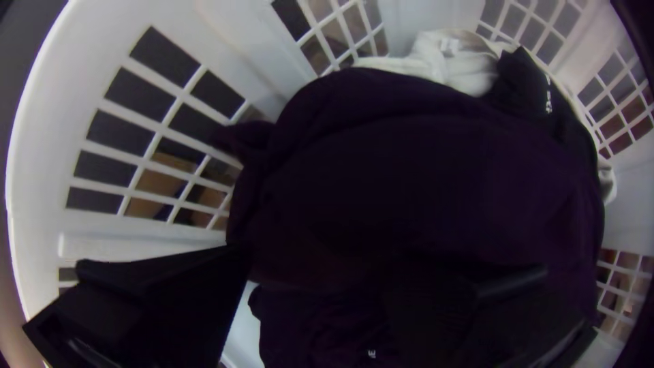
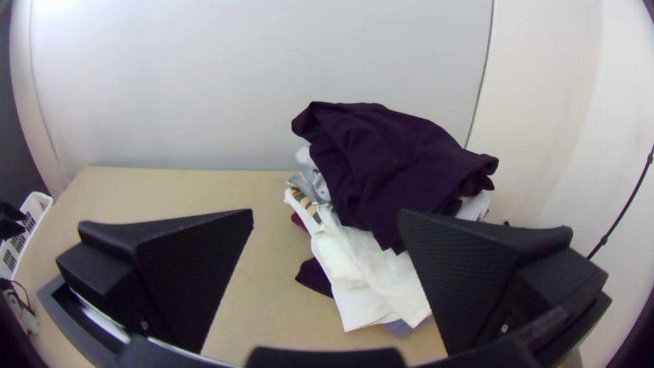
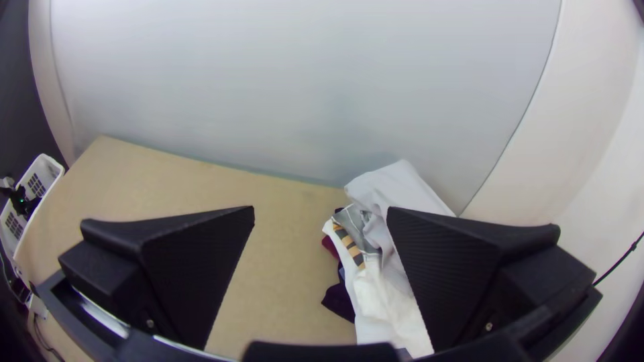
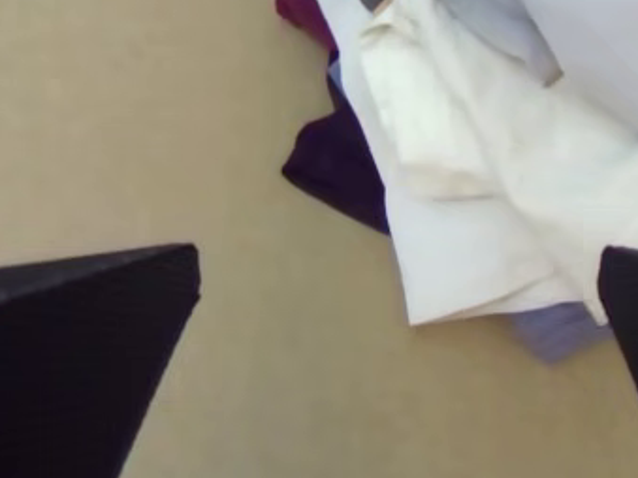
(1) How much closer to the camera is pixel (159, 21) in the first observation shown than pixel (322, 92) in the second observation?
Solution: 20 inches
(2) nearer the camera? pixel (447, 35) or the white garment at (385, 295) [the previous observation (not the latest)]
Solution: the white garment at (385, 295)
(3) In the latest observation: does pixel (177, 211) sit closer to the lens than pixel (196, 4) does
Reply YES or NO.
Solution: YES
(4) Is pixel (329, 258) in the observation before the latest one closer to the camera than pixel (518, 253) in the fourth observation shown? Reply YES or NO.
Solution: NO
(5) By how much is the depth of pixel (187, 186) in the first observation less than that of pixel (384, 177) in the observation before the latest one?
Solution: 10 inches
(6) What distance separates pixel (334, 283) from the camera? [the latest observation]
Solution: roughly 15 inches
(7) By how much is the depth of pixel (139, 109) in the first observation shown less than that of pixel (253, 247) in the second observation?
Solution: 13 inches
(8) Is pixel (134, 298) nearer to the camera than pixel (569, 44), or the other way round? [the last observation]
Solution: pixel (134, 298)
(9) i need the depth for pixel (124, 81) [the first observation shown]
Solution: roughly 3 inches
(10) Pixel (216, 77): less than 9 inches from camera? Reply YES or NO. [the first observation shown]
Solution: YES
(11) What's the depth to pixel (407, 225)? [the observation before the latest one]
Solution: roughly 3 inches
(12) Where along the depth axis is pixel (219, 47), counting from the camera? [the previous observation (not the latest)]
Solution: roughly 18 inches
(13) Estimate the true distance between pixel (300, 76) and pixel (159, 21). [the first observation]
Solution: roughly 4 inches
